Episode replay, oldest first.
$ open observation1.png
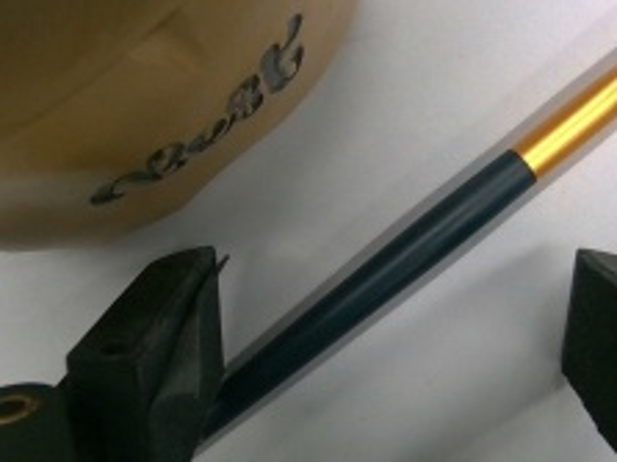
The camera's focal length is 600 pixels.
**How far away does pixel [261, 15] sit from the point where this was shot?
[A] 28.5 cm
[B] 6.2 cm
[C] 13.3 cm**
B

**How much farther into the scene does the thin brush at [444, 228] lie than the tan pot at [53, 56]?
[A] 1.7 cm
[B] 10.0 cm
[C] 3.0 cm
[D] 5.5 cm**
D

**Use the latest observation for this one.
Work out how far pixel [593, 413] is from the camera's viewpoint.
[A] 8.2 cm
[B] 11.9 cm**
A

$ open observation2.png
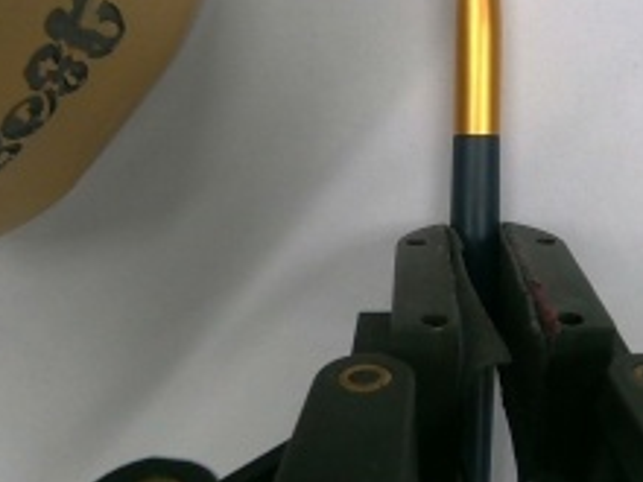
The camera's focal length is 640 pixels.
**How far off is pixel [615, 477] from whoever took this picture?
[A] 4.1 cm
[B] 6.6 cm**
B

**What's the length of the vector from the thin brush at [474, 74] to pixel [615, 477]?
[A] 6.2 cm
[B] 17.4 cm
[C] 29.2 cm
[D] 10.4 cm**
A

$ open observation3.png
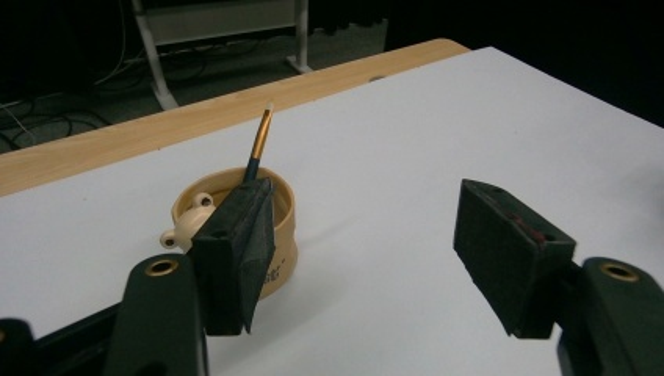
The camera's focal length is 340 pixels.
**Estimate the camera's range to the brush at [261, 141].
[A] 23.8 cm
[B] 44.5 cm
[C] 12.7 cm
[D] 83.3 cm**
A

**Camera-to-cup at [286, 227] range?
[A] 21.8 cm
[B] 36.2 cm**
A

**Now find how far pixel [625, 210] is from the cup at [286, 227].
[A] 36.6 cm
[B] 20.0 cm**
A

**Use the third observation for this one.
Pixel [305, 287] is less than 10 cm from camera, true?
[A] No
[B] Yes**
A

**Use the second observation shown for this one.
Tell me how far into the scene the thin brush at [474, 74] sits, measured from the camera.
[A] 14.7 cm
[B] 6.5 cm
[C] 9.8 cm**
C

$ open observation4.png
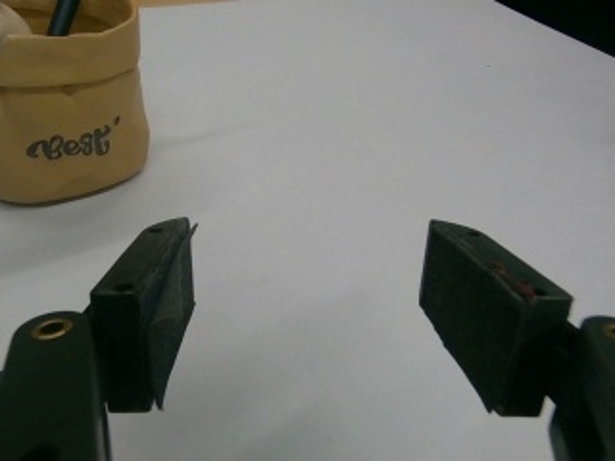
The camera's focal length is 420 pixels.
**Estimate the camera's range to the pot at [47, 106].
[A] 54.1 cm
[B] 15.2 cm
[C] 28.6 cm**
B

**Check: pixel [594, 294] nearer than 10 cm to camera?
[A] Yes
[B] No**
B

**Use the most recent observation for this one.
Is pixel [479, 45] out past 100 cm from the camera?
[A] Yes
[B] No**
B

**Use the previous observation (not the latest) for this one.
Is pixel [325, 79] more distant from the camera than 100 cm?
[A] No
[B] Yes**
A

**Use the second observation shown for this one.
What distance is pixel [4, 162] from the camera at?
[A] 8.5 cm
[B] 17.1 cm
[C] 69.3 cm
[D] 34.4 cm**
A

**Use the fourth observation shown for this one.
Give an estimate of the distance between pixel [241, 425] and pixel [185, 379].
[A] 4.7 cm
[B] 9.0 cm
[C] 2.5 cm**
C

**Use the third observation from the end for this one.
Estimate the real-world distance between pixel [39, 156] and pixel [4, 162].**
0.6 cm

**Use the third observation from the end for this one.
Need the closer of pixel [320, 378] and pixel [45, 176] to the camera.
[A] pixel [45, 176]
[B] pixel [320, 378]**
B

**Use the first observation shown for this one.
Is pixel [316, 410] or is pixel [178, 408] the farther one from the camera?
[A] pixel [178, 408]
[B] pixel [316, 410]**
B

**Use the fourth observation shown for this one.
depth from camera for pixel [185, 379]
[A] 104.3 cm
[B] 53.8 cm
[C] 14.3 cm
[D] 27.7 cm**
C

